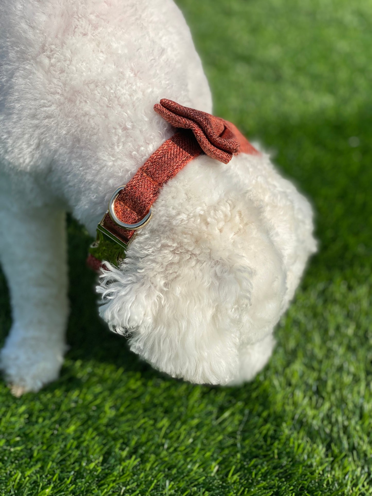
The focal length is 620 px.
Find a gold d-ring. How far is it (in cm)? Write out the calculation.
Pixel: (124, 224)
Edges: (109, 200), (141, 227)
Size in pixels = sqrt((141 - 109)^2 + (227 - 200)^2) = 42 px
Actual size: about 2.8 cm
Distance = focal length * actual size / size in pixels = 620 * 2.8 / 42 = 41.3 cm
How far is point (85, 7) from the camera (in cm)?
44.7
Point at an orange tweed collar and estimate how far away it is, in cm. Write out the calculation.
Pixel: (159, 172)
Edges: (87, 260), (216, 117)
Size in pixels = sqrt((216 - 87)^2 + (260 - 117)^2) = 193 px
Actual size: about 13.2 cm
Distance = focal length * actual size / size in pixels = 620 * 13.2 / 193 = 42.4 cm
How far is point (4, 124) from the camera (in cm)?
45.7
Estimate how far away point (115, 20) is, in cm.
45.2
